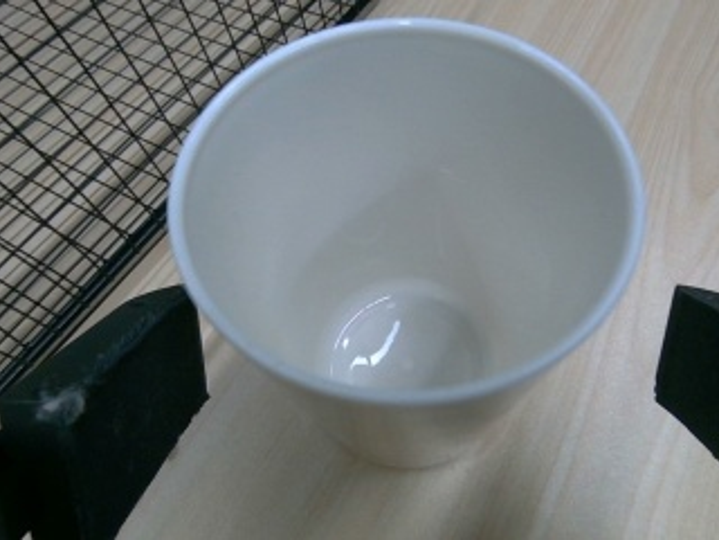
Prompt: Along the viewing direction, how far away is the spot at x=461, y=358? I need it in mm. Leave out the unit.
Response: 155

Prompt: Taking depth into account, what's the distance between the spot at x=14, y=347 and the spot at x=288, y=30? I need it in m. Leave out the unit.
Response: 0.187

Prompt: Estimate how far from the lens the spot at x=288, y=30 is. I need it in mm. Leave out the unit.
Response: 249

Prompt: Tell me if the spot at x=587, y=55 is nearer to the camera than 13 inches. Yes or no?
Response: yes

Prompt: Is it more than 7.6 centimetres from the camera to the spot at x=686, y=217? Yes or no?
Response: yes

